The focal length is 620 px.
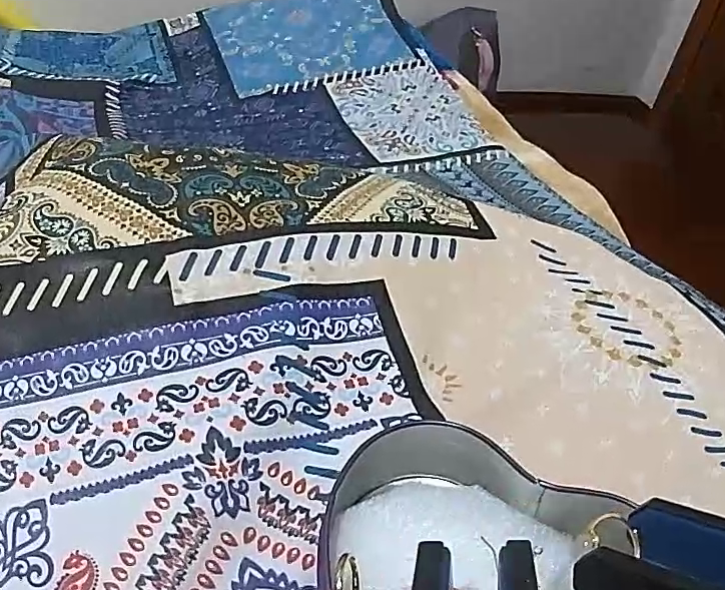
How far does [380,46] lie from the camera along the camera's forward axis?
61.5 centimetres

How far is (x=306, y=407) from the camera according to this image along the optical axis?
0.683ft

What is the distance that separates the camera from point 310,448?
199 mm

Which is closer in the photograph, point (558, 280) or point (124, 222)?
point (124, 222)

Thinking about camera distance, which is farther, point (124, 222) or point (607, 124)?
point (607, 124)

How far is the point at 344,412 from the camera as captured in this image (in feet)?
0.69

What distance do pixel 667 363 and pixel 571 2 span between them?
1.71 meters

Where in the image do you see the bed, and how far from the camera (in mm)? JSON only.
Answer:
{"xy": [181, 403], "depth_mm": 197}

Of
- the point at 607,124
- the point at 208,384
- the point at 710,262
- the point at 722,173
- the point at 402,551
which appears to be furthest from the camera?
the point at 607,124

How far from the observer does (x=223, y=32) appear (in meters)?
0.62

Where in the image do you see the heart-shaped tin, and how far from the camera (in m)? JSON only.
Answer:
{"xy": [427, 453], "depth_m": 0.176}

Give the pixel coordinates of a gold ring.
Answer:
[348, 580]

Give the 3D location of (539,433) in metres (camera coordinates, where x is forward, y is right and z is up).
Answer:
(0.212, 0.064, -0.050)

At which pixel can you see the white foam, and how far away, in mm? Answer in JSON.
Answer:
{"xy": [422, 523], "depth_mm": 165}

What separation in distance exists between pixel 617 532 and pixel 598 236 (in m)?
0.33

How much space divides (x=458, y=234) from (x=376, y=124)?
29.1cm

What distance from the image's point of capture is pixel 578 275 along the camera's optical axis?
0.954 ft

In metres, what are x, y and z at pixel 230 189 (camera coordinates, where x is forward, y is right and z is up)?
(0.269, -0.059, 0.048)

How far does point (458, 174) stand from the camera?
1.650 feet

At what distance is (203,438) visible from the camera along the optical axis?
189 mm

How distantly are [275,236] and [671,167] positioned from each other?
6.367 ft
